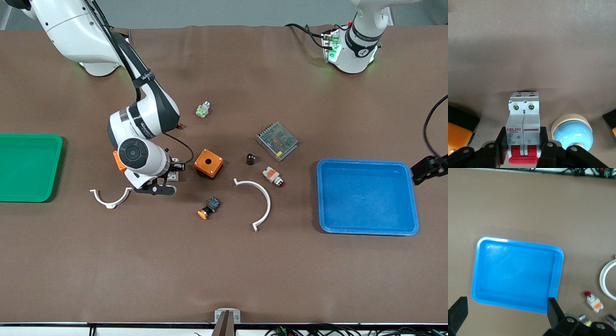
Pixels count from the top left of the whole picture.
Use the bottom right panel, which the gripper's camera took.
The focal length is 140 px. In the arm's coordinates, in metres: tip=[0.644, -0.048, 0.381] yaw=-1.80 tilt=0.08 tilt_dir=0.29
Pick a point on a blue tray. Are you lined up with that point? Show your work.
Blue tray: at (518, 273)
Where the gripper would land: (517, 267)
Error right in the image ≈ 0.004 m
Error up in the image ≈ -0.025 m
Image right, in the arm's axes = (cos(yaw), sin(yaw)) = (cos(-1.80), sin(-1.80)) = (-0.227, -0.974)
Image up, in the arm's axes = (-sin(yaw), cos(yaw)) = (0.974, -0.227)
Move = error right × image right + error up × image up = 0.004 × (-0.227, -0.974) + (-0.025) × (0.974, -0.227) = (-0.025, 0.002) m
New position = tip + move = (0.644, -0.048) + (-0.025, 0.002) = (0.619, -0.046) m
Distance to move = √((-0.025)² + 0.002²) = 0.025 m
Lined up (within 0.02 m)? 0.025 ≥ 0.02, so no
